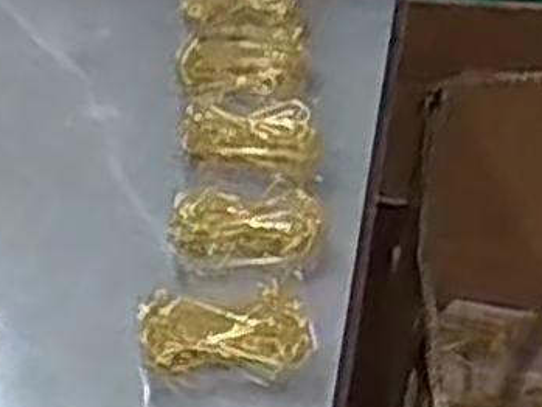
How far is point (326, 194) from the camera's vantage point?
0.596m

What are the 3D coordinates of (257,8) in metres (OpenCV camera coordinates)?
(-0.009, -0.121, 0.722)

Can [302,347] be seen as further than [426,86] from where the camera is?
No

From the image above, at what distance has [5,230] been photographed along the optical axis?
0.582m

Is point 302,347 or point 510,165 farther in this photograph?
point 510,165

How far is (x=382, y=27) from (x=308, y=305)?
0.997 feet

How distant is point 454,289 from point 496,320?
0.170 ft

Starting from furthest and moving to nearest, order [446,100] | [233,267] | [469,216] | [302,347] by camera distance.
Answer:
1. [469,216]
2. [446,100]
3. [233,267]
4. [302,347]

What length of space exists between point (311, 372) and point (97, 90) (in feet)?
0.878

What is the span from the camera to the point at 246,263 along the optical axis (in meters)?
0.556

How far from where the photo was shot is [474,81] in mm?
801

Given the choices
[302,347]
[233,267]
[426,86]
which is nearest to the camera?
[302,347]

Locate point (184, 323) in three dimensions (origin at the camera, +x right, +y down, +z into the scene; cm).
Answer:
(-3.9, 5.4, 51.2)

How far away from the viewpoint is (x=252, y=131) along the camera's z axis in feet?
2.042

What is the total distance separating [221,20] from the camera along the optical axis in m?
0.723

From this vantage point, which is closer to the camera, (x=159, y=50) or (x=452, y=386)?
(x=159, y=50)

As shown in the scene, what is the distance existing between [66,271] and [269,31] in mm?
228

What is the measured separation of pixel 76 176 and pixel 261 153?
0.333ft

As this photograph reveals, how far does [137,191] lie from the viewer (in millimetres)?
610

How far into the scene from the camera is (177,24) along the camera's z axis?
723mm

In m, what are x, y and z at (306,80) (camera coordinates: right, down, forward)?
(0.021, -0.074, 0.695)

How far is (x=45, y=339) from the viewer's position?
525 millimetres

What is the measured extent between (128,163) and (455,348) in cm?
36.5
